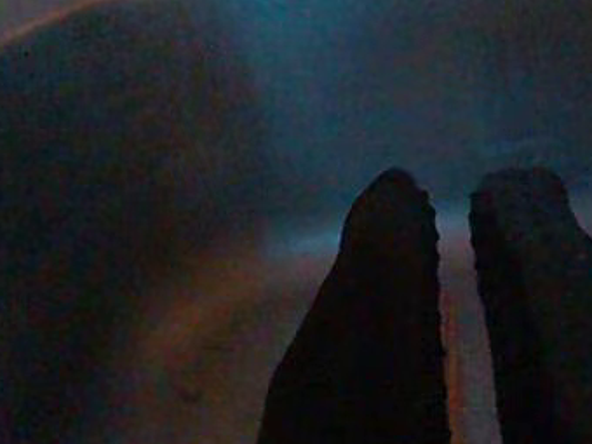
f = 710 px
- nearer item, the spot at pixel (390, 279) vs the spot at pixel (249, 298): the spot at pixel (390, 279)
- distant one of the spot at pixel (244, 246), the spot at pixel (533, 331): the spot at pixel (244, 246)
- measured depth of the spot at pixel (87, 403): 30.4 cm
- camera range to the spot at pixel (42, 173): 28.2 cm
- line length the spot at pixel (87, 403) to the spot at pixel (249, 298): 9.8 cm
- the spot at pixel (373, 329) distance from viewpoint: 7.0 cm
